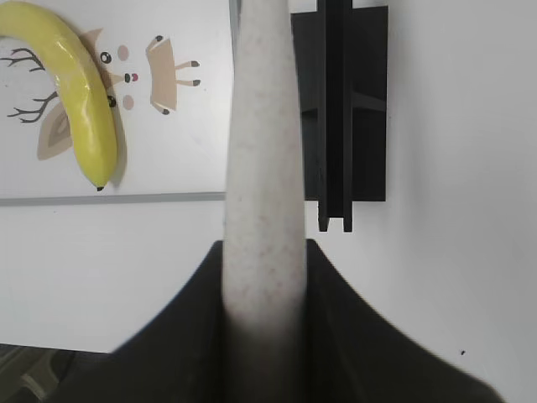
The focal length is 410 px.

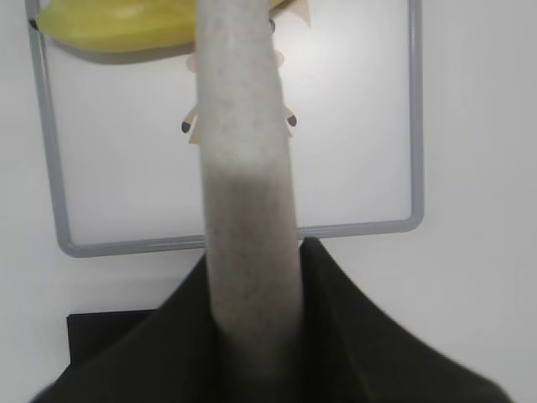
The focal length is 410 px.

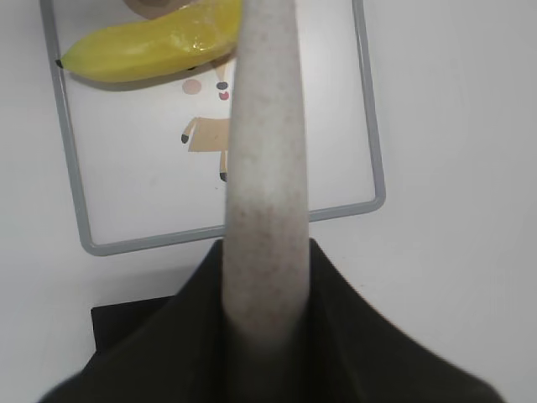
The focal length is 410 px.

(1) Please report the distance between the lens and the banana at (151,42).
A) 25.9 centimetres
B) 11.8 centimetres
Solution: A)
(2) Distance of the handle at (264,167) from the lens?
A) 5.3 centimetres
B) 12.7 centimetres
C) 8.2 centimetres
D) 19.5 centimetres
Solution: C)
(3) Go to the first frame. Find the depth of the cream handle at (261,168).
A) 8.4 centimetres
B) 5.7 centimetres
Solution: A)
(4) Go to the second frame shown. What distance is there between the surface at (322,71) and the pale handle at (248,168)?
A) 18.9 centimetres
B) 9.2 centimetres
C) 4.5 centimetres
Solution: A)
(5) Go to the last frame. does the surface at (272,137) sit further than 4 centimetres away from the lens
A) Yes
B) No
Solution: A)
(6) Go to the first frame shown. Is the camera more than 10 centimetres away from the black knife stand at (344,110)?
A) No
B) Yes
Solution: B)
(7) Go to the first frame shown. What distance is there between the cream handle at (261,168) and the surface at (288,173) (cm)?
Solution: 0.6 centimetres.
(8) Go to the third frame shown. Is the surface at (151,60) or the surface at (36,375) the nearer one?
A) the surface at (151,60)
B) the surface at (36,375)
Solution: A)
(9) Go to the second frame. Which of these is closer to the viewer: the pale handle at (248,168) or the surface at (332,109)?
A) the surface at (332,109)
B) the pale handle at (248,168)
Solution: B)
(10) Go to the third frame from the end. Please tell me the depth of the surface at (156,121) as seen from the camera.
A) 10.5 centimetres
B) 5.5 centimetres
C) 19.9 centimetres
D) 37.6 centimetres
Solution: D)
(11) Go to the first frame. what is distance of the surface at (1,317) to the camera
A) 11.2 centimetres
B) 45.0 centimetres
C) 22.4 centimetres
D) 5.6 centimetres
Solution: B)
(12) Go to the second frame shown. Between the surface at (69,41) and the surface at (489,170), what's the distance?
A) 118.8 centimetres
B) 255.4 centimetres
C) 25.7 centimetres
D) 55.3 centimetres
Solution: C)
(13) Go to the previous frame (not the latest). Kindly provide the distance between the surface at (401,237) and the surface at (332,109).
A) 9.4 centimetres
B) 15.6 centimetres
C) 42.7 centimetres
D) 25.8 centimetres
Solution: A)
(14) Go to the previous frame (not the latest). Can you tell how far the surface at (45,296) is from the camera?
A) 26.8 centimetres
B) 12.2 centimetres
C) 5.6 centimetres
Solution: A)
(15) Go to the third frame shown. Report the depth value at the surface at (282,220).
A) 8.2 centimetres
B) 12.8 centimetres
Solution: A)
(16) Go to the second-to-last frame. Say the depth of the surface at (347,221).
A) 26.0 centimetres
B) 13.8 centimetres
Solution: A)
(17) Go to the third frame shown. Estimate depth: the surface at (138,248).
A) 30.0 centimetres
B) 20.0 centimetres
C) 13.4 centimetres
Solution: A)
